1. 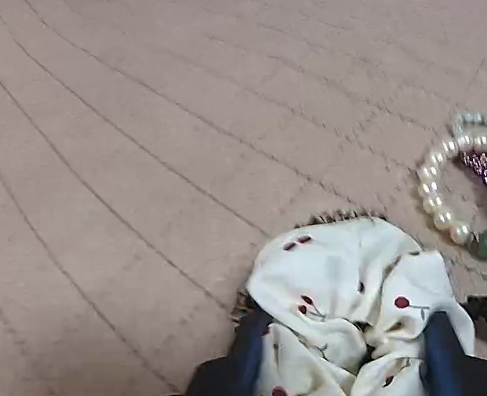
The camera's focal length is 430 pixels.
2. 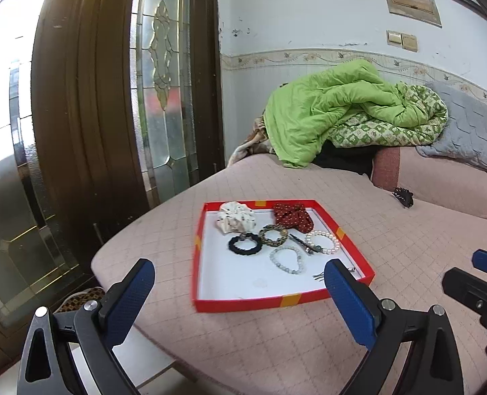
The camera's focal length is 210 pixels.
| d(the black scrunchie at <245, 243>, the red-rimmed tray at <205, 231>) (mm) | 88 |
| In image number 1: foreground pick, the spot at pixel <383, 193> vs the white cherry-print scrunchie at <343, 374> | white cherry-print scrunchie at <343, 374> |
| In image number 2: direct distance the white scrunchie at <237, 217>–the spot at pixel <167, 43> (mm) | 921 |
